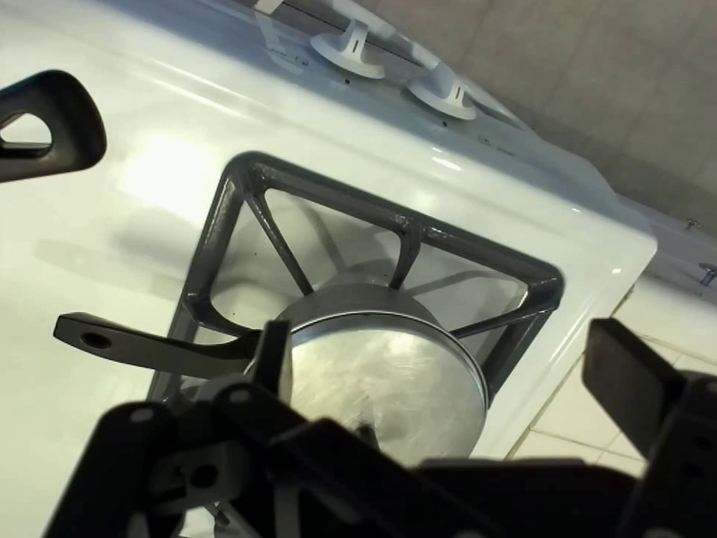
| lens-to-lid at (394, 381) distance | 12.6 inches |
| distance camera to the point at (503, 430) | 18.9 inches |
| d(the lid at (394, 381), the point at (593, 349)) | 6.8 inches |
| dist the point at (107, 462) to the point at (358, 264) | 12.7 inches |
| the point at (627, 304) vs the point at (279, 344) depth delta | 11.5 inches |
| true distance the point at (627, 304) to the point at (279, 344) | 14.5 inches |
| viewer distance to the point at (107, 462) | 3.7 inches |
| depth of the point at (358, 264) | 16.2 inches |
